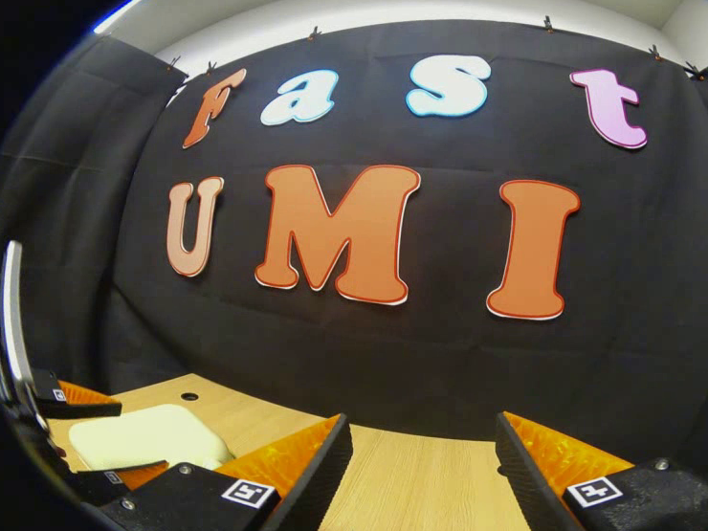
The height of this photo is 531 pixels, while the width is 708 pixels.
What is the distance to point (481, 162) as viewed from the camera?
508 millimetres

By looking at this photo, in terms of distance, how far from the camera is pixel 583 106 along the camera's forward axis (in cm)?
42.3

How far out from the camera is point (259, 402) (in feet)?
2.551

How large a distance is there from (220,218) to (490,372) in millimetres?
728

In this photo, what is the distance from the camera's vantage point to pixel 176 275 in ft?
2.642

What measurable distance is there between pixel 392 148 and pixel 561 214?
339 millimetres

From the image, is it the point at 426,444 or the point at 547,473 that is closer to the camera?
the point at 547,473

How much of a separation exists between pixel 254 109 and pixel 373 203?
0.484 m

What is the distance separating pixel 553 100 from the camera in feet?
1.468

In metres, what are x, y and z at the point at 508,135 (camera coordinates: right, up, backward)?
(0.266, 0.283, -0.487)

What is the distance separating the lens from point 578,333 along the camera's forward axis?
1.494 feet

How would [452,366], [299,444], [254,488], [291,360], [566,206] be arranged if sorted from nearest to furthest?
[254,488]
[299,444]
[566,206]
[452,366]
[291,360]

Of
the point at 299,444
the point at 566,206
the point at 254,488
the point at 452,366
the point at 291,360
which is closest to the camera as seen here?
the point at 254,488

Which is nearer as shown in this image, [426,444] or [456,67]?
[456,67]

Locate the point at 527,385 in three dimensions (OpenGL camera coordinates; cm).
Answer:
(32.8, -25.7, -49.7)

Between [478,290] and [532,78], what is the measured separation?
0.511 meters

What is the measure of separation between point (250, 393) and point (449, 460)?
54.4 cm

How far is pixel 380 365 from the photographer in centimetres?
60.0

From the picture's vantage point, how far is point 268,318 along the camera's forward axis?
69.0 centimetres

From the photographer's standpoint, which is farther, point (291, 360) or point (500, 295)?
point (291, 360)

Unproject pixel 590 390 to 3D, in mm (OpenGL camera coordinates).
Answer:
(461, -273, -446)

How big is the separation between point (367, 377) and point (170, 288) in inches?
25.24

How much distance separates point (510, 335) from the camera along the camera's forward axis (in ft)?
1.650
